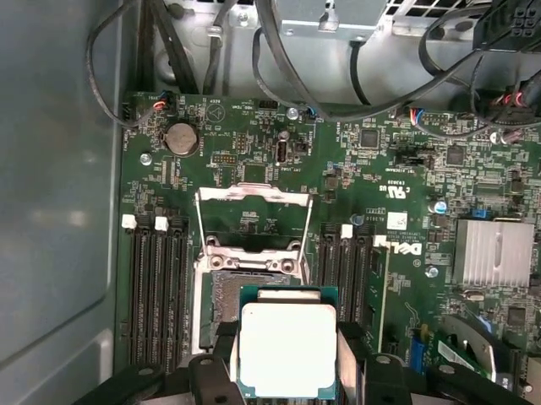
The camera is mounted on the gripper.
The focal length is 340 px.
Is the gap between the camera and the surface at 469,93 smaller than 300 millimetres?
yes
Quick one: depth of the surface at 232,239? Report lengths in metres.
~0.225 metres
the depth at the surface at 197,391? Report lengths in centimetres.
~9.0 centimetres
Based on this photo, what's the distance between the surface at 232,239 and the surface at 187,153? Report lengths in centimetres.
~6.4 centimetres
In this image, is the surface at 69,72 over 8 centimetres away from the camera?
yes
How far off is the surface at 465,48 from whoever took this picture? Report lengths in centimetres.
~23.5 centimetres
